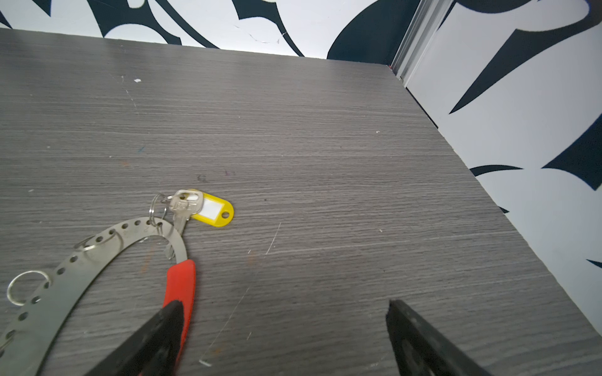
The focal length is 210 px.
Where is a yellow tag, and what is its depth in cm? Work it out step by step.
Pixel: (216, 214)
Edges: (202, 206), (232, 218)
Size in the image = √((232 − 202)² + (218 − 206)²) = 32 px
Real size ≈ 2.6 cm
Depth = focal length × real size ÷ size in the image = 210 × 2.6 ÷ 32 = 17.1 cm
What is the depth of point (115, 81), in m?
0.264
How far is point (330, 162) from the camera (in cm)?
23.1
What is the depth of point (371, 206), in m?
0.202
